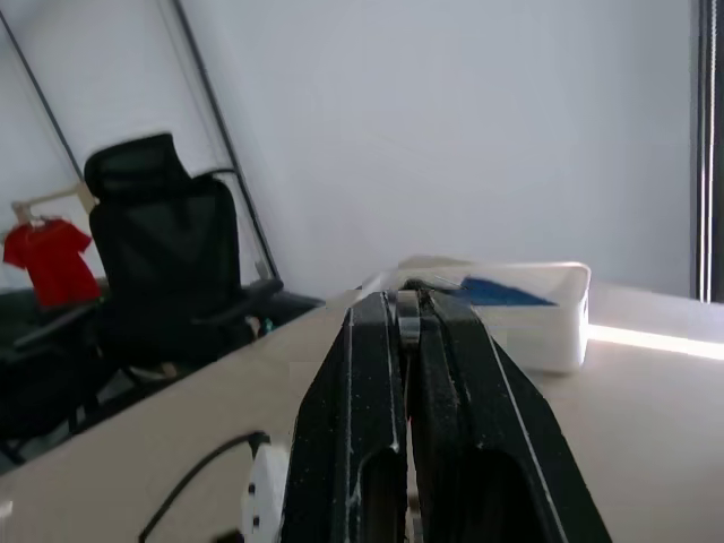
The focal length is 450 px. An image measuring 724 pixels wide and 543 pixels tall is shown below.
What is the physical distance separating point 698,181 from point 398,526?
0.725 metres

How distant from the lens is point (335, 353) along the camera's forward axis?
0.073 metres

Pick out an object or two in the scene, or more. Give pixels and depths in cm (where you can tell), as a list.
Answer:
- spoon handle (407, 324): 7.7 cm
- office chair (170, 260)

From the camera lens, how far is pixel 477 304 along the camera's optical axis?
18.98 inches

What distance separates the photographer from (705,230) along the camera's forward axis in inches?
23.39

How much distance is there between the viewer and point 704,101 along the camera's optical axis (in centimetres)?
58.0

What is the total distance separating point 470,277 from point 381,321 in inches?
19.19

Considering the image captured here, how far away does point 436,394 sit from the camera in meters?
0.064

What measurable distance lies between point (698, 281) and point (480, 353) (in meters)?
0.714

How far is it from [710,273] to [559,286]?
0.287m

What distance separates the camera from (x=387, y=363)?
0.220 feet

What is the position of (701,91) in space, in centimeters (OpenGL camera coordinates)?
(45.6, 24.0, -58.0)

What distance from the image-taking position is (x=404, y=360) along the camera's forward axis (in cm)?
7.7

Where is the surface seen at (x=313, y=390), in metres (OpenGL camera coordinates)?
(-0.006, -0.018, -0.067)

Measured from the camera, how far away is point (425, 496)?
0.212ft
